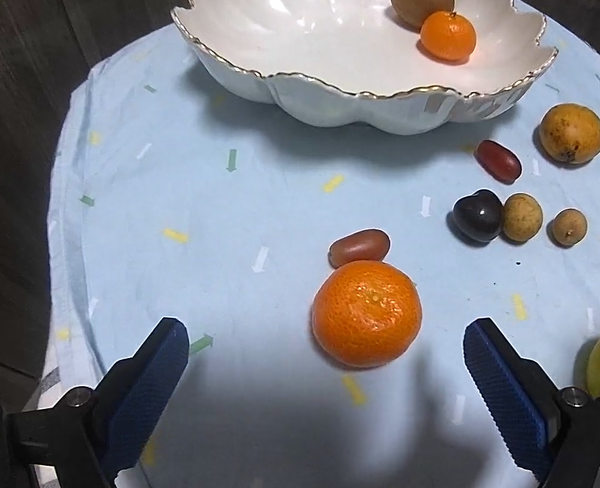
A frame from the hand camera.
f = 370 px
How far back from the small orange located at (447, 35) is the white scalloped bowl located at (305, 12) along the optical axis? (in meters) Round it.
approximately 0.06 metres
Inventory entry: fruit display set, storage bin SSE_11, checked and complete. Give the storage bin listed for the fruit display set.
The fruit display set is listed in storage bin SSE_11.
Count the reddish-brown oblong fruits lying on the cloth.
Two.
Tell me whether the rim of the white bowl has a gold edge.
Yes, it does.
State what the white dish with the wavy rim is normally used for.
Holding or serving food.
